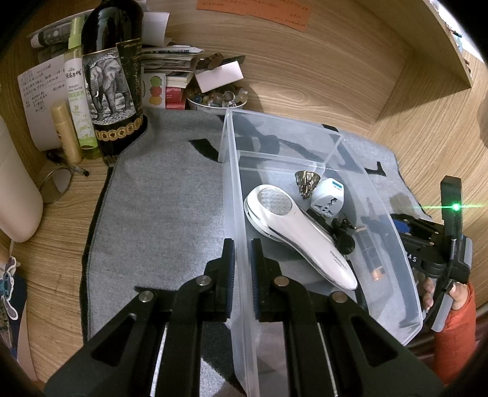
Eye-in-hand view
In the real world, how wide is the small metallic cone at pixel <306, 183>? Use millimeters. 28
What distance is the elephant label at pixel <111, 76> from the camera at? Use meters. 0.119
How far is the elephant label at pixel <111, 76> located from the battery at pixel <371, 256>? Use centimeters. 35.7
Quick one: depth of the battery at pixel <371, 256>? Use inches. 7.6
